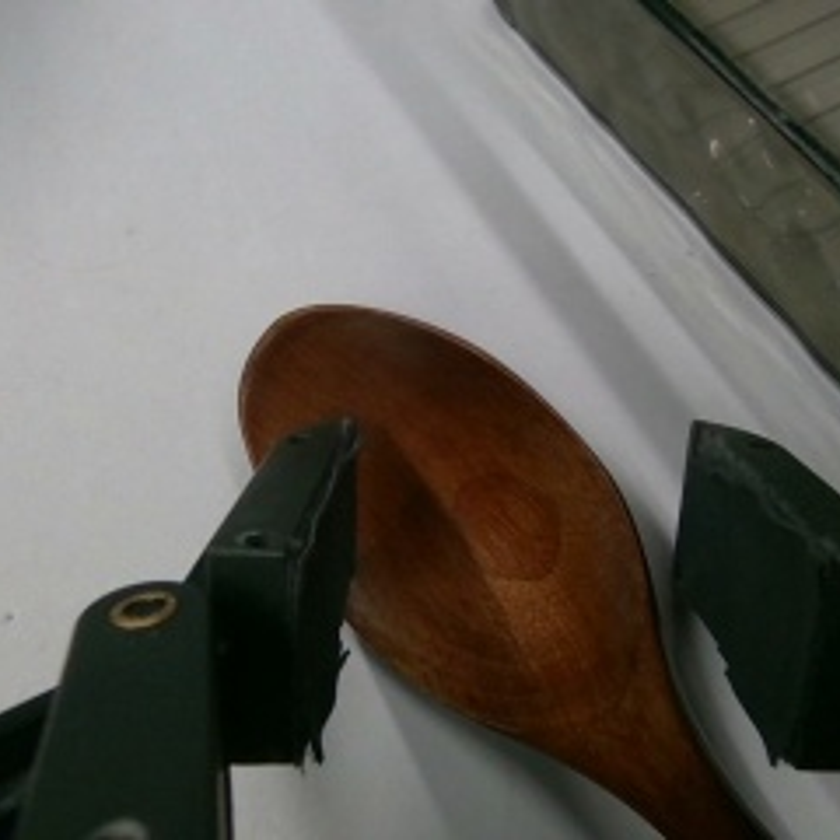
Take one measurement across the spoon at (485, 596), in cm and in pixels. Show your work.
Real span ≈ 3.5 cm
Opposite edges: (384, 657), (627, 512)
Span in the image = √((627 - 384)² + (657 - 512)²) = 283 px
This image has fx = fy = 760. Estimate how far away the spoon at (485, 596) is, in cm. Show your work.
Depth = focal length · real span / span in the image = 760 · 3.5 / 283 = 9.4 cm
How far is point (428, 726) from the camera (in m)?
0.102
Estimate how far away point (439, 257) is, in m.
0.138
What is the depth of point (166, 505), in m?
0.121
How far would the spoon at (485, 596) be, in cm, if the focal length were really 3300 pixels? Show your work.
Depth = focal length · real span / span in the image = 3300 · 3.5 / 283 = 40.8 cm
